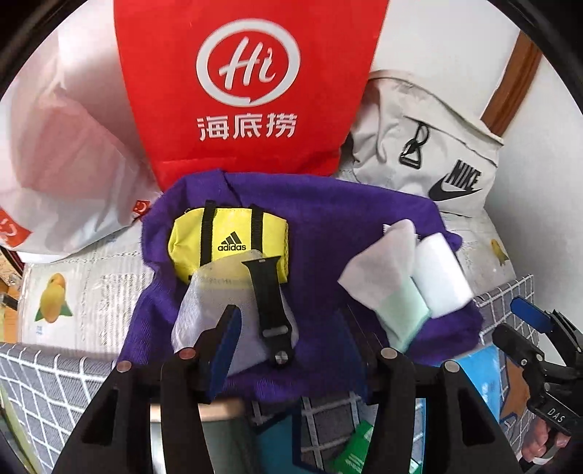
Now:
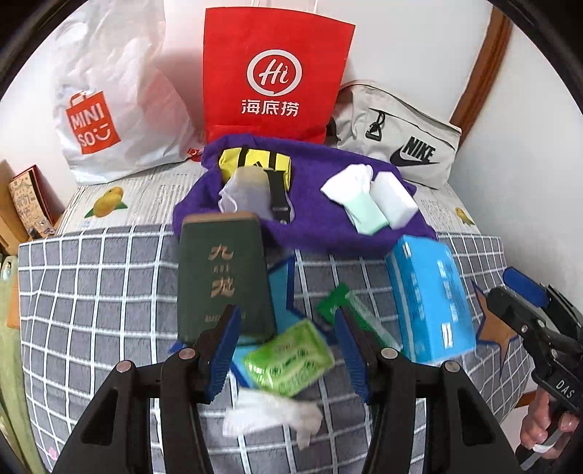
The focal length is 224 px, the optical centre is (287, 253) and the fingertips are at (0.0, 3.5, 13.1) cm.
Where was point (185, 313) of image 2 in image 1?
out of view
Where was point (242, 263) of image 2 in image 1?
out of view
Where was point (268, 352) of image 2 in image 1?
out of view
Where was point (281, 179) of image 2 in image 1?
[274, 268]
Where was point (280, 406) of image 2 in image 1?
out of view
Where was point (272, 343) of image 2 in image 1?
out of view
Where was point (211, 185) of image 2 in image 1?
[162, 299]
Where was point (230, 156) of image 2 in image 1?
[186, 230]
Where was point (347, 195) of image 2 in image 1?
[379, 293]
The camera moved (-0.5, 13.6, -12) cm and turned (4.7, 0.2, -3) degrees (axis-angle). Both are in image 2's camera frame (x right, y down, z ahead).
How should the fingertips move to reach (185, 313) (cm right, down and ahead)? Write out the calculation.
In image 1: out of view, so can't triangulate
Estimated depth ~ 15.5 cm
Right of the camera ~ -7.9 cm
Down from the camera ~ 4.6 cm
From the fingertips = (right, down, depth) - fingertips = (-7.9, 4.6, 15.5) - (0.0, 3.5, 13.1) = (-7.9, 1.1, 2.4) cm
Would closing now pinch that exact spot? no
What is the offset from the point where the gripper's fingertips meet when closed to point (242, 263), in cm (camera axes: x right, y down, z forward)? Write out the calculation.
In image 1: out of view, so can't triangulate
Estimated depth ~ 18.6 cm
Right of the camera = (x - centre x) * depth / focal length = (242 - 287) * 18.6 / 224 = -3.7 cm
Down from the camera = (y - centre y) * depth / focal length = (263 - 253) * 18.6 / 224 = 0.8 cm
From the fingertips = (right, down, depth) - fingertips = (-3.7, 0.8, 18.6) - (0.0, 3.5, 13.1) = (-3.7, -2.7, 5.5) cm
Would closing now pinch that exact spot? no
